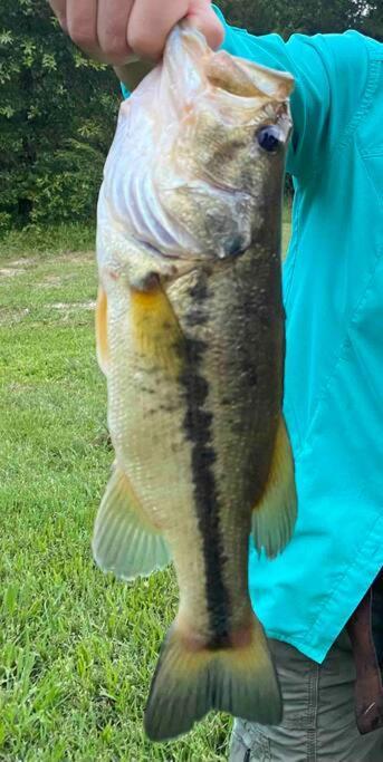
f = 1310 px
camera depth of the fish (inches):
29.2
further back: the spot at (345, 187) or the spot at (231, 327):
spot at (345, 187)
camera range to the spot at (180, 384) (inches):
29.2
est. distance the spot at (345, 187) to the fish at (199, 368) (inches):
9.6
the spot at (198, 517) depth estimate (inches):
30.5
